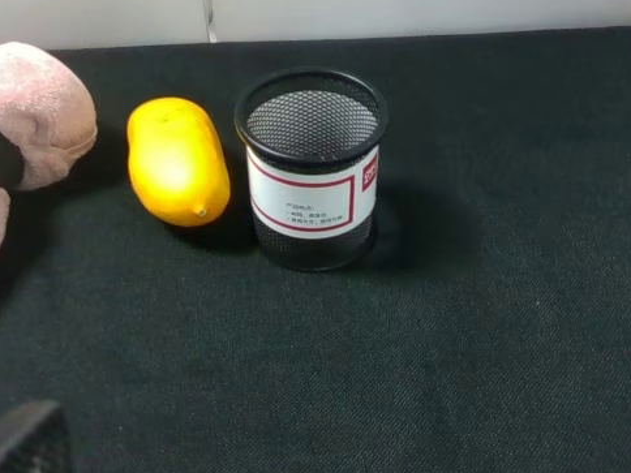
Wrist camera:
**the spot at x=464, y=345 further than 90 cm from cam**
No

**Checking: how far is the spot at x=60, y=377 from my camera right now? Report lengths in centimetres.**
Depth: 44.6 cm.

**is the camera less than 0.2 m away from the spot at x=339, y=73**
No

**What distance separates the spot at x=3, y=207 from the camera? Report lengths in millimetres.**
Its depth is about 505 mm.

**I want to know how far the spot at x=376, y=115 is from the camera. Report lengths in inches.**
Looks like 18.4 in.

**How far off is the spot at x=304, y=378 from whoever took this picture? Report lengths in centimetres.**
Close to 44.5 cm.

